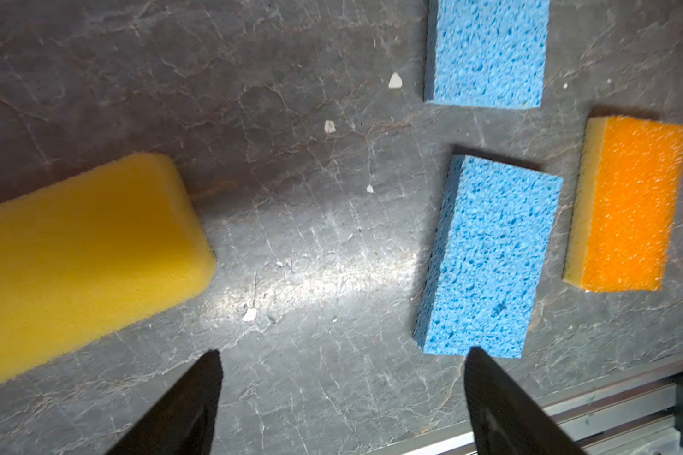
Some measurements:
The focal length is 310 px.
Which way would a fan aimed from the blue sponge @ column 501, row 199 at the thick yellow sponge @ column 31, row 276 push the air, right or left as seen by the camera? Left.
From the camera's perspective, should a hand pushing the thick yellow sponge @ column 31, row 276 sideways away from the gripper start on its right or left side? Right.
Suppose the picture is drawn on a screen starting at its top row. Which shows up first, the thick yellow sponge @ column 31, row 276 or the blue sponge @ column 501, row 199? The blue sponge.
